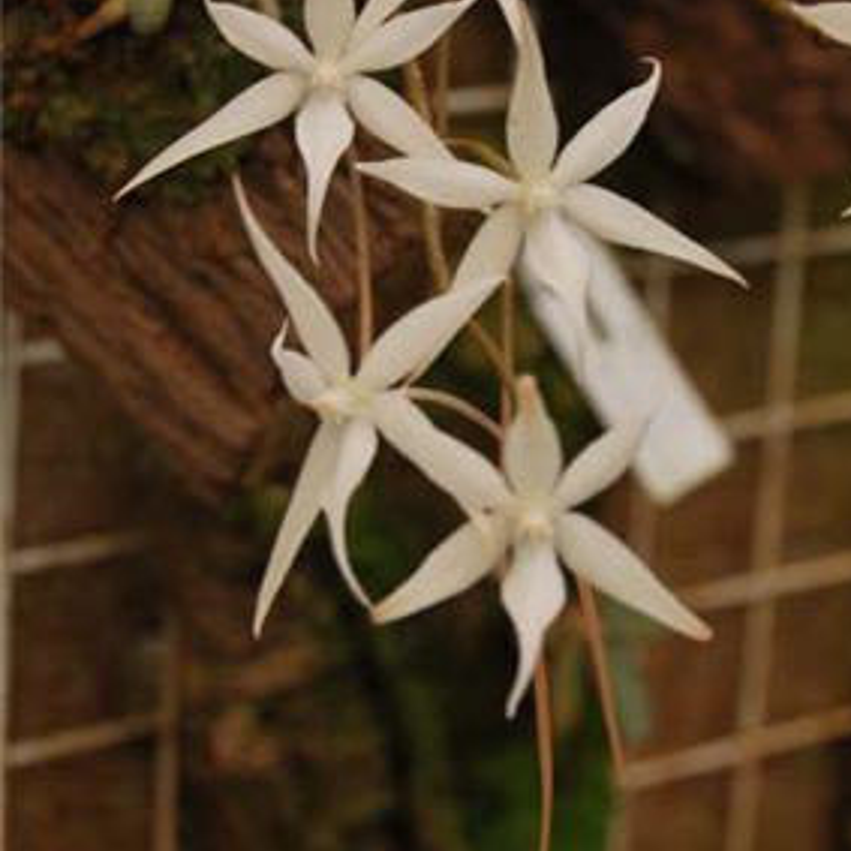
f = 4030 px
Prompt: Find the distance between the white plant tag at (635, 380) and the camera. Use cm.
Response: About 67.8 centimetres

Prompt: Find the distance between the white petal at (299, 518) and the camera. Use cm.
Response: About 50.3 centimetres

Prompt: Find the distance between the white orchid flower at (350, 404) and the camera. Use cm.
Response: About 50.0 centimetres

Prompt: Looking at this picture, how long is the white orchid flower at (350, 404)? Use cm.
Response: About 5.5 centimetres

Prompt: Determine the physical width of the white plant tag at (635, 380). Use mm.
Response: About 17 millimetres

